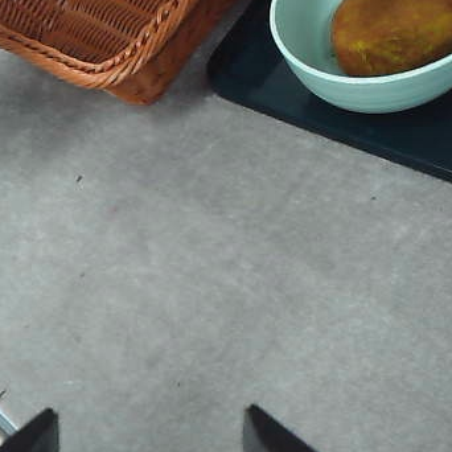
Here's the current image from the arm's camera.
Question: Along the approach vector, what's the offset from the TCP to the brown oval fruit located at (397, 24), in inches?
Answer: Roughly 9.3 in.

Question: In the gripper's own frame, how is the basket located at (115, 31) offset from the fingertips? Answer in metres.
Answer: Left: 0.025 m / up: 0.087 m / forward: 0.393 m.

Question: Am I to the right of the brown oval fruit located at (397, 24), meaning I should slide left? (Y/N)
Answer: N.

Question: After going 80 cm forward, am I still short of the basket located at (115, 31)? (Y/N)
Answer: N.

